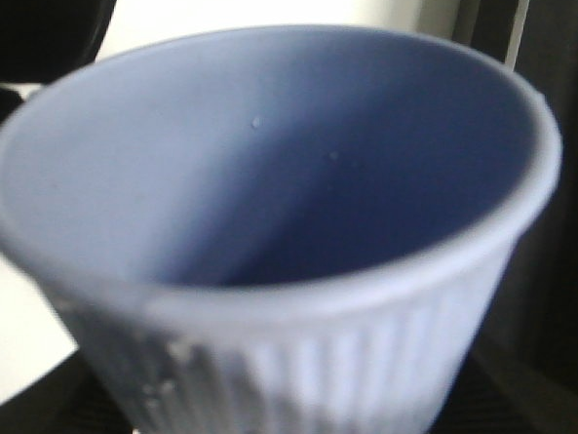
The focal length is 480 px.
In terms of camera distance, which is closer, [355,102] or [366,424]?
[366,424]

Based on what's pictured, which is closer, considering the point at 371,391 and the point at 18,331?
the point at 371,391

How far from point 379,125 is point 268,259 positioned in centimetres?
5.0

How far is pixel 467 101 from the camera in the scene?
8.3 centimetres

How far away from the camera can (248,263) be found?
0.426 ft

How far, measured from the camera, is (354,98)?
0.336 feet

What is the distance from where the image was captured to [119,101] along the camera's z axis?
3.70 inches

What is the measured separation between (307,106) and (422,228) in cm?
3.7

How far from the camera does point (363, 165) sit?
0.109 m

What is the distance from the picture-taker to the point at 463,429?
0.066m

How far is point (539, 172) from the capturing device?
0.188 feet

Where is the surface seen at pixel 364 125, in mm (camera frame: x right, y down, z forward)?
(16, -20, 104)

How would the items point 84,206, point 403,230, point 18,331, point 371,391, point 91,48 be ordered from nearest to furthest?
1. point 371,391
2. point 84,206
3. point 403,230
4. point 91,48
5. point 18,331

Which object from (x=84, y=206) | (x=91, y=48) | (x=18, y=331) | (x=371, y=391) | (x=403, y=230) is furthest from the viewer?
(x=18, y=331)

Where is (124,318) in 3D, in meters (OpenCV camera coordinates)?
(-0.016, 0.010, 0.047)

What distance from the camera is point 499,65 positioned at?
0.252ft

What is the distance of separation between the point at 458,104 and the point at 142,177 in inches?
2.53

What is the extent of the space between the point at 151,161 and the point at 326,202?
0.143 ft

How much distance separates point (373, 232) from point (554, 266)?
0.284 m

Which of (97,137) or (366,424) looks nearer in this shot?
(366,424)

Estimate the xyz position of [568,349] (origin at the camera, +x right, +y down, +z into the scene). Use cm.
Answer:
(18.0, 8.5, 31.4)

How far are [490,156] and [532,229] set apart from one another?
309 millimetres

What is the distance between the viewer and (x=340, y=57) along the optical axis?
100 millimetres
